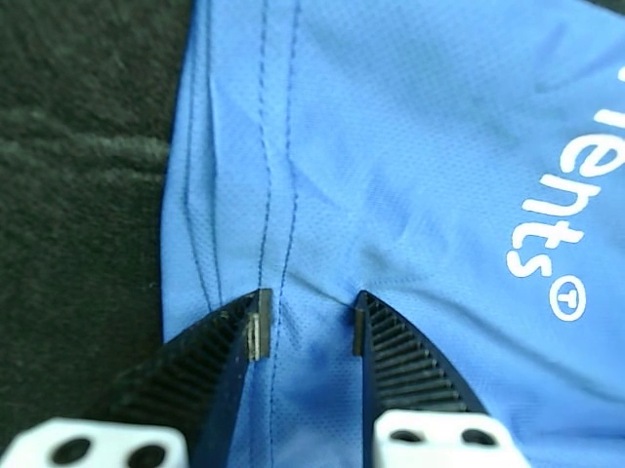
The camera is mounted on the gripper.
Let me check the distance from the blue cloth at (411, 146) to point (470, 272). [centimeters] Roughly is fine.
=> 5 centimeters or so.
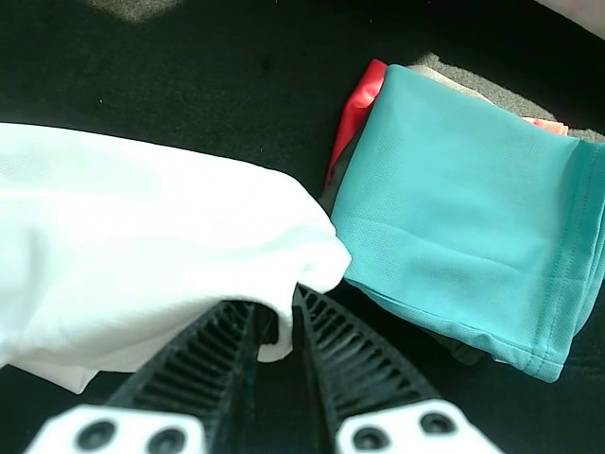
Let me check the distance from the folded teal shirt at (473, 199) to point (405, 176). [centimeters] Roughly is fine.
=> 4 centimeters or so.
